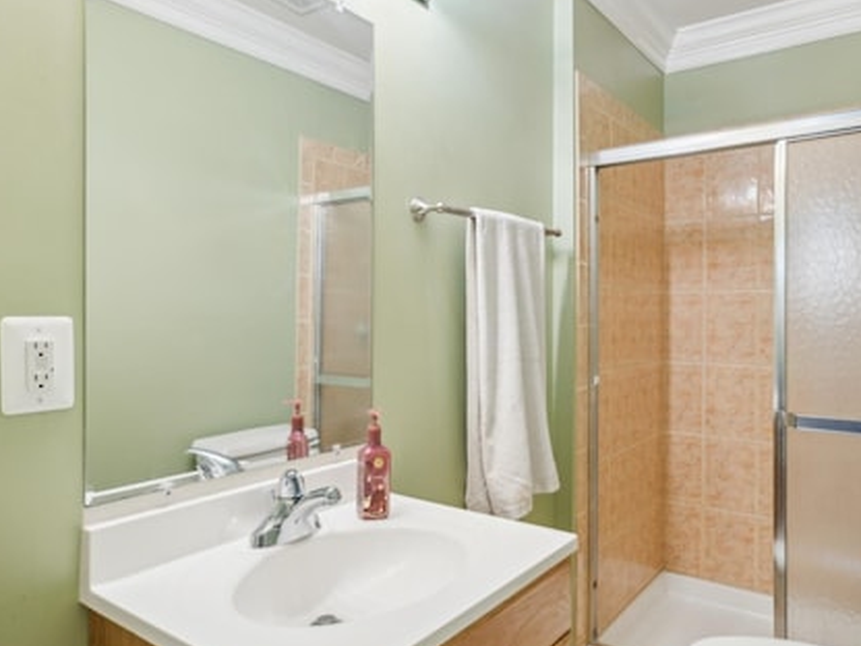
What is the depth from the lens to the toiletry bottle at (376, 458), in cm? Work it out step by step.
Edges: (376, 411), (373, 520)
Physical span across the view ~ 22.0 cm
Apparent span = sqrt((376 - 373)**2 + (520 - 411)**2) = 109 px
Focal length ~ 630 px
Distance from the camera = focal length * physical span / apparent span = 630 * 22.0 / 109 = 127.2 cm
